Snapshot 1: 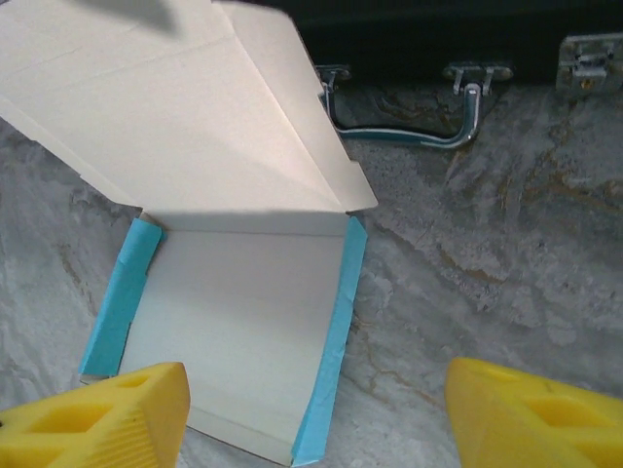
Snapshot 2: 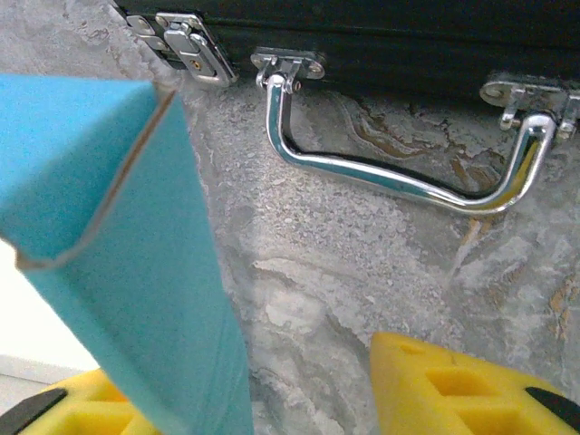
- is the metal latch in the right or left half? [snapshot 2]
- Left.
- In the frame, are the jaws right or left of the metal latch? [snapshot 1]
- Left.
